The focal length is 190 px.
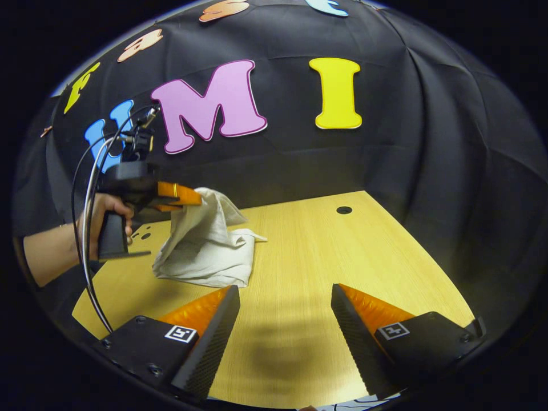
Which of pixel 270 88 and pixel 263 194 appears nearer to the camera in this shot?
pixel 270 88

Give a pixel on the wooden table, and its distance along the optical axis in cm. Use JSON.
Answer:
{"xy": [316, 257], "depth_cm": 44.0}

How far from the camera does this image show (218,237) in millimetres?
460

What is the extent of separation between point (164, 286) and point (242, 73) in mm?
748

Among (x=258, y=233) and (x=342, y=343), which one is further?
(x=258, y=233)

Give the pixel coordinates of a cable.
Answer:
[86, 228]

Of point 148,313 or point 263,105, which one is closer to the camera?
point 148,313

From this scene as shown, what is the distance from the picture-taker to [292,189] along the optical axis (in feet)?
2.321

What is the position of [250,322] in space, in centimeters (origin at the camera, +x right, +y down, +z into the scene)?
(-5.0, 25.9, 29.2)

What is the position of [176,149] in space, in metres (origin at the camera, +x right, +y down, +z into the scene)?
(-0.353, -0.228, 0.567)

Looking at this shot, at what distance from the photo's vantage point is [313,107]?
1.654 feet

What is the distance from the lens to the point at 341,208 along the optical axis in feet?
2.111

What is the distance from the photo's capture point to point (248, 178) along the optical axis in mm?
672

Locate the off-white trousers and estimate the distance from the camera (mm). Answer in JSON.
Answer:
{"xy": [205, 245], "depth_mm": 475}

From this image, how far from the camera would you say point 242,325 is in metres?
0.286

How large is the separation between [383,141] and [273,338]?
75.9 centimetres

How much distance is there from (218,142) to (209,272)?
459 millimetres

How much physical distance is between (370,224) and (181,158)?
698 millimetres

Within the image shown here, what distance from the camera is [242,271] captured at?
0.403 meters

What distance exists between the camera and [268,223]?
25.03 inches
